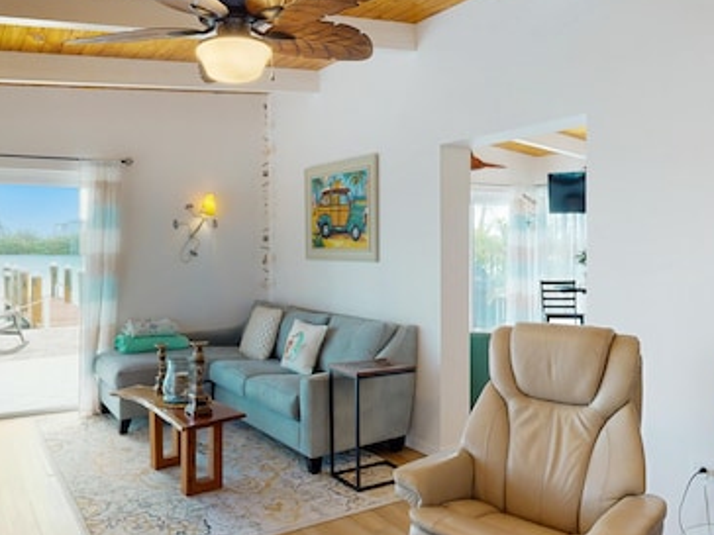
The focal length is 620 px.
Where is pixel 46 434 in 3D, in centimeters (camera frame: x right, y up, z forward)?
(-246, -132, 460)

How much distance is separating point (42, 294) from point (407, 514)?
376 centimetres

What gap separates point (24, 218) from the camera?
5.15m

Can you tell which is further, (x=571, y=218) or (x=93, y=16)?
(x=571, y=218)

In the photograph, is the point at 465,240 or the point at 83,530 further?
the point at 465,240

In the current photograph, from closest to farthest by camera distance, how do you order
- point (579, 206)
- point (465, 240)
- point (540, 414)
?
1. point (540, 414)
2. point (465, 240)
3. point (579, 206)

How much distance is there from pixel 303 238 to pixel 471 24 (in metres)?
2.41

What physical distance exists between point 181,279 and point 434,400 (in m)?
2.81

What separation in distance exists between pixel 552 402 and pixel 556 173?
16.0 ft

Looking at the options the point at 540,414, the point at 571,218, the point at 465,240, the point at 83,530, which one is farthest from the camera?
the point at 571,218

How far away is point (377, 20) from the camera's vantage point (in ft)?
14.0

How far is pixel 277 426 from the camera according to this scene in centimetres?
419

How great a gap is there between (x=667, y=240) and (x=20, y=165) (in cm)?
481

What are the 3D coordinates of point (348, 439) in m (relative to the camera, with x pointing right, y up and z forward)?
(-0.07, -1.15, 4.07)

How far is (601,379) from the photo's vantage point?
244 cm

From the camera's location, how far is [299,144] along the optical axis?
5754 millimetres

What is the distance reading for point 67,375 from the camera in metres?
5.37

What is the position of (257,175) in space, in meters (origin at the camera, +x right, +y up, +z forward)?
(-1.02, 0.92, 6.20)

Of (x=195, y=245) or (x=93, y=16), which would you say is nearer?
(x=93, y=16)

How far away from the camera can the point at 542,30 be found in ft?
11.7

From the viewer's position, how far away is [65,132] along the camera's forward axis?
524cm

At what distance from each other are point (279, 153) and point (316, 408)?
2.99 metres

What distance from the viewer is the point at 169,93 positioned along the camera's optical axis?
5.71m
